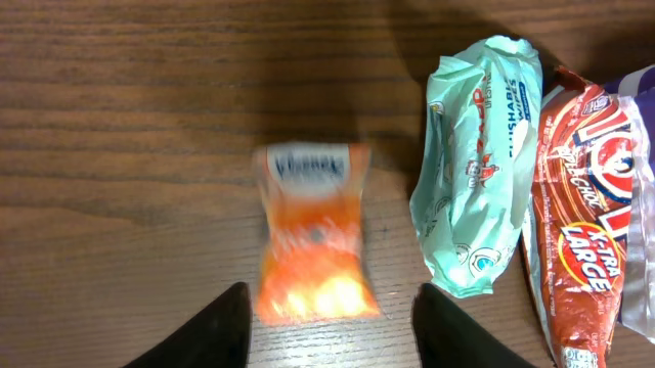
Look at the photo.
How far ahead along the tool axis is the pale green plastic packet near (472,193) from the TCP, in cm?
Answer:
4.9 cm.
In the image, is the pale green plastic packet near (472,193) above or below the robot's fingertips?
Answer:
Above.
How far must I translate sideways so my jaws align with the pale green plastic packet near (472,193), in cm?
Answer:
5.9 cm to the right.
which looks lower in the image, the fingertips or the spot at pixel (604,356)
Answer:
The spot at pixel (604,356).
